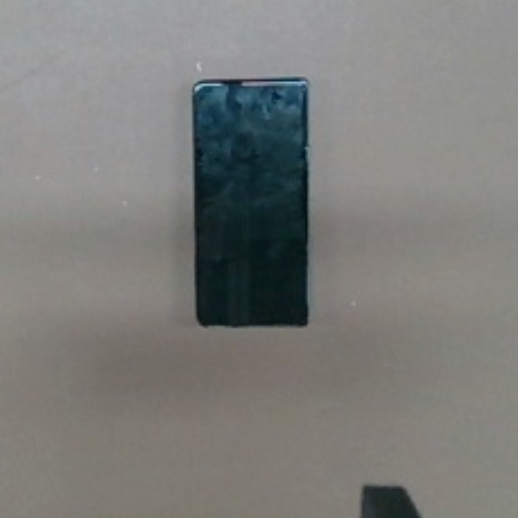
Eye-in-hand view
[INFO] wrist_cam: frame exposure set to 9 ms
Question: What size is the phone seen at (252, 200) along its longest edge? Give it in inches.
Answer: 6.1 inches.

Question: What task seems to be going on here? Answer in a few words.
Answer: Possibly approaching something to pick up

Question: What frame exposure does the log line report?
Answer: 9 ms

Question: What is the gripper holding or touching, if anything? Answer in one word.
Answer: Nothing

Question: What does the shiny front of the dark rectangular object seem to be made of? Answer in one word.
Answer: Glass

